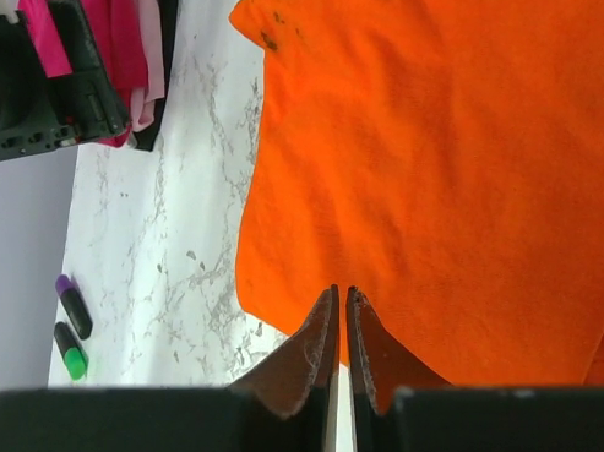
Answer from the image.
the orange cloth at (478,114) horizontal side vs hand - right
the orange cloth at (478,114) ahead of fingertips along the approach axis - 3.4 in
